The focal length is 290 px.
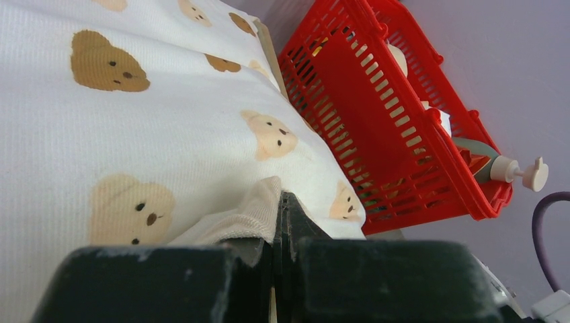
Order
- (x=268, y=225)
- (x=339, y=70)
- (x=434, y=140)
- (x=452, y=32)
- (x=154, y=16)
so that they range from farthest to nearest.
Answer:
(x=452, y=32) > (x=339, y=70) > (x=434, y=140) > (x=154, y=16) > (x=268, y=225)

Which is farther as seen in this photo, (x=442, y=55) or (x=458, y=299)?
(x=442, y=55)

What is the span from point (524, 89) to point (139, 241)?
698 millimetres

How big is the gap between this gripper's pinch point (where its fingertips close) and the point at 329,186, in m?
0.072

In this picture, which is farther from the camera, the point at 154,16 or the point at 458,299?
the point at 154,16

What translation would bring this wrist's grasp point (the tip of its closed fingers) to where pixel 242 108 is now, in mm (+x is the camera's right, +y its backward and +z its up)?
(-25, -43, 54)

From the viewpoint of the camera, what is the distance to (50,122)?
11.8 centimetres

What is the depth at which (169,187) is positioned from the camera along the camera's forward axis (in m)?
0.136

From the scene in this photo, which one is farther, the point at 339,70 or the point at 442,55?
the point at 442,55

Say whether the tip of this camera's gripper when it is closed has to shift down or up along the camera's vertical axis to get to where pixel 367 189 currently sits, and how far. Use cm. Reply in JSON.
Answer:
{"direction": "down", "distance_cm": 2.7}

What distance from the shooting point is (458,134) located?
629 millimetres

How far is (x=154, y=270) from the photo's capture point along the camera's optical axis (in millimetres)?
32

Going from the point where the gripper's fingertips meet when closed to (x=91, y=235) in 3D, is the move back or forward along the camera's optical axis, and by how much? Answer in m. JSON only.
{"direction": "back", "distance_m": 0.036}

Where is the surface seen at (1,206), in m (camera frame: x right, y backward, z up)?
(-0.099, -0.100, -0.015)

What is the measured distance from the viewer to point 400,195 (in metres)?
0.443

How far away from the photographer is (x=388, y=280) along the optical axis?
32 millimetres

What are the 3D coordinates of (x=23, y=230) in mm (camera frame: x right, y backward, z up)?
(-93, -102, -24)

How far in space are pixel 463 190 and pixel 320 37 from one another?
33.0 centimetres

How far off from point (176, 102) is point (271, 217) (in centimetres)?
10.0

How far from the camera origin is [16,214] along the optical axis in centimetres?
10.1

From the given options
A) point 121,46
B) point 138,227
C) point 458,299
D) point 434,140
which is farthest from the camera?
point 434,140

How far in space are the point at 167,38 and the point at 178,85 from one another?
0.065 m

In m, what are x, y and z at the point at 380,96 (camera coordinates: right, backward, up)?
(0.145, -0.439, 0.100)

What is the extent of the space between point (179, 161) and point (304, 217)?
2.86 inches

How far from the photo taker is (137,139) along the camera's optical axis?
13.6 centimetres

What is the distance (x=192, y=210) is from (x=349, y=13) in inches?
16.56

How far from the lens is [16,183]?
10.4cm
